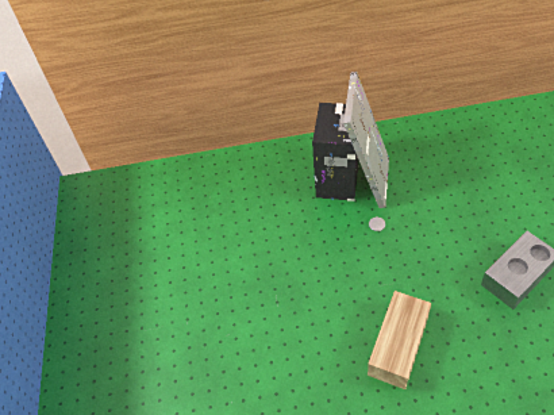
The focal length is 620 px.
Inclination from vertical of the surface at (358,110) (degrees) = 18
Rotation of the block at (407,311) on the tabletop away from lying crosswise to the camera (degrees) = 66
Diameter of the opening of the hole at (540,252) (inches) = 1
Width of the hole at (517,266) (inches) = 1
